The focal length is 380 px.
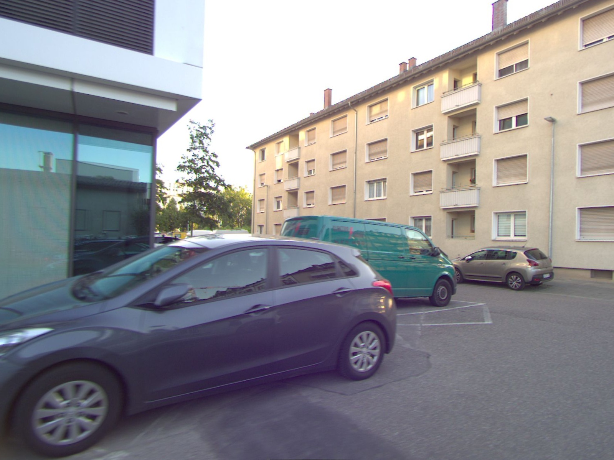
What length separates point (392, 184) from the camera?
2602 cm

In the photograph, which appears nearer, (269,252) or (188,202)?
(269,252)

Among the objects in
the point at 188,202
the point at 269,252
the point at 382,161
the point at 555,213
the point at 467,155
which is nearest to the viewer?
the point at 269,252

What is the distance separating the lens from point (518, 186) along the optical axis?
1896 centimetres

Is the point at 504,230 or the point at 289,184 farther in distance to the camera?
the point at 289,184

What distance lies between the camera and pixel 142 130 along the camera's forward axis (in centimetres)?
699

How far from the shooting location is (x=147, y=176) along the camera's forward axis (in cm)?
697

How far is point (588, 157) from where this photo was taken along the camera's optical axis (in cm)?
1676

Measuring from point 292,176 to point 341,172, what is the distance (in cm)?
867

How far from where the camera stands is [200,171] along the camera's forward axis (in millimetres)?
21926

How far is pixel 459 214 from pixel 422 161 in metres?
3.98

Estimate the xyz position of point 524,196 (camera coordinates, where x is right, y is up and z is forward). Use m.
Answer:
(10.81, 1.59, 18.70)

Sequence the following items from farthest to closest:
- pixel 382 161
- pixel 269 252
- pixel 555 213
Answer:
pixel 382 161
pixel 555 213
pixel 269 252

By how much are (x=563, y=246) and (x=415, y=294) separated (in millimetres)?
12434

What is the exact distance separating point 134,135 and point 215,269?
423 centimetres

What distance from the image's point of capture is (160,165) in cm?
3329

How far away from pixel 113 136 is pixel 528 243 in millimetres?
18507

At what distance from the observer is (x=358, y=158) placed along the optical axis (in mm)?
28954

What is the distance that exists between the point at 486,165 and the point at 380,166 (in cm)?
807

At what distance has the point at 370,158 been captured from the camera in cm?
2838

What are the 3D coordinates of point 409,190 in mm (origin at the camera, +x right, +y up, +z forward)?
(6755, 2526, 24903)

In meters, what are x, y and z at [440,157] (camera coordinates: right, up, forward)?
(8.00, 4.18, 22.54)

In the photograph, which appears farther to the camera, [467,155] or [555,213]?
[467,155]
